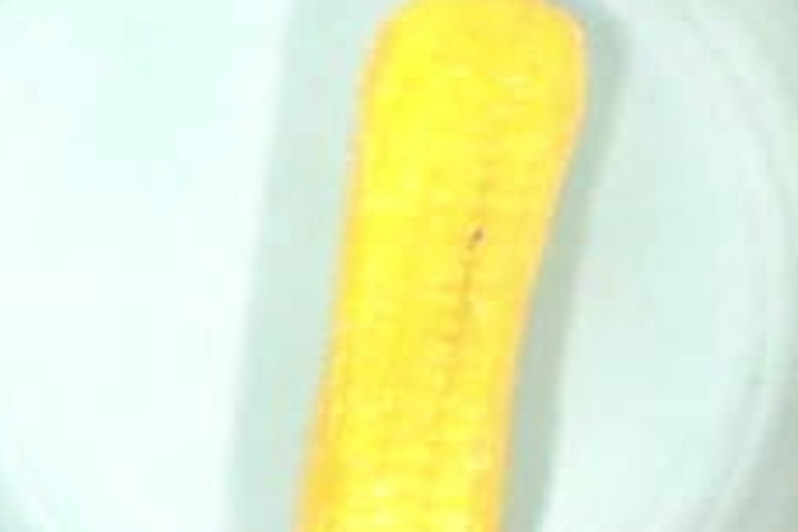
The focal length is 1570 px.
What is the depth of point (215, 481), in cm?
28.8
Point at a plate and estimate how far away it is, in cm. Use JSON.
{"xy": [64, 117], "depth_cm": 30.4}
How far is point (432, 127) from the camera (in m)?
0.266
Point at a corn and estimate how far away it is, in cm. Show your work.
Location: (442, 358)
Opposite edges: (328, 361), (517, 393)
Apparent size = sqrt((517 - 328)^2 + (393 - 361)^2) = 192 px
True size ≈ 3.2 cm
Distance from the camera = focal length * true size / apparent size = 1570 * 3.2 / 192 = 26.2 cm
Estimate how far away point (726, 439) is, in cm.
28.6
